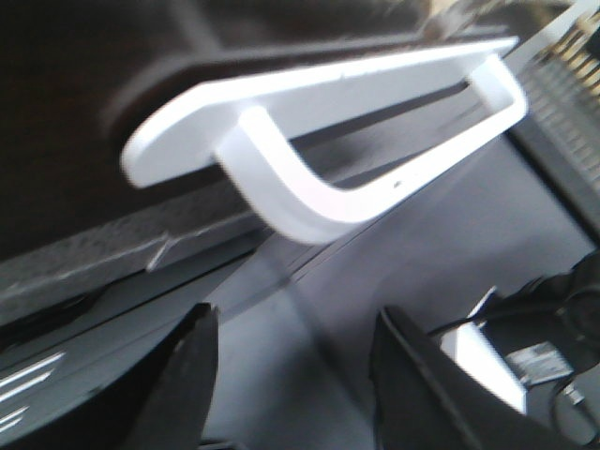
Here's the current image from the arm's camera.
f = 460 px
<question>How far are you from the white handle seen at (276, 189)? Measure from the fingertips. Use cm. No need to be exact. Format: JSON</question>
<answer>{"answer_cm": 4}</answer>
